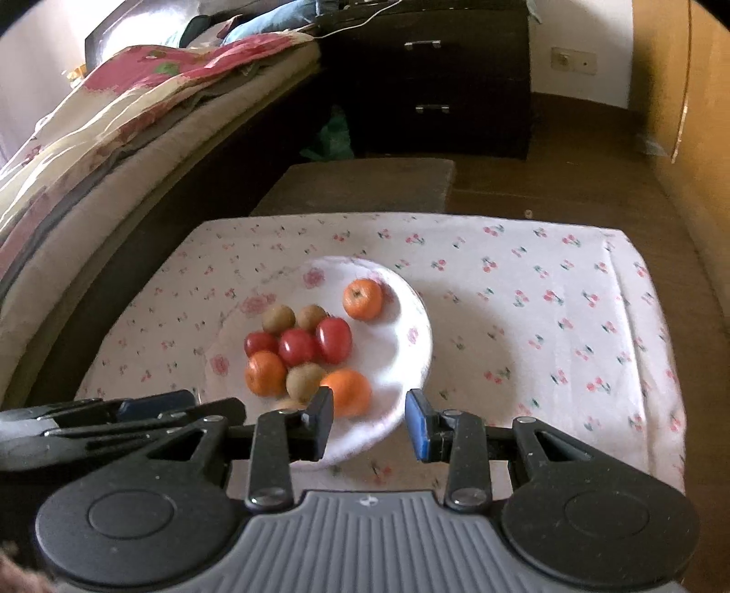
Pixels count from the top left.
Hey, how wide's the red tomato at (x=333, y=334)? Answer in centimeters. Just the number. 2.6
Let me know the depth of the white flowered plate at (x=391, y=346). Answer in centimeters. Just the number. 26.1
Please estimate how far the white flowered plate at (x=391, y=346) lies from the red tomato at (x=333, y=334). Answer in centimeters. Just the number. 4.6
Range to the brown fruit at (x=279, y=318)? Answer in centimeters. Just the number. 27.7
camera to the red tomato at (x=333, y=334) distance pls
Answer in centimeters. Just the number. 25.3
